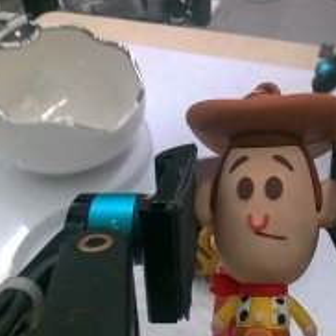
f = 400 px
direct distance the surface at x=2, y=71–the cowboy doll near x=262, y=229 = 30.3 cm
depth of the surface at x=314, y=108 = 8.7 cm
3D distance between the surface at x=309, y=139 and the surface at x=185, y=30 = 58.2 cm
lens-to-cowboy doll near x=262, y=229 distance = 8.7 cm
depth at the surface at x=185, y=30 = 63.7 cm
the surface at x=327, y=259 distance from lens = 29.7 cm
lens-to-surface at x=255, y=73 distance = 50.3 cm
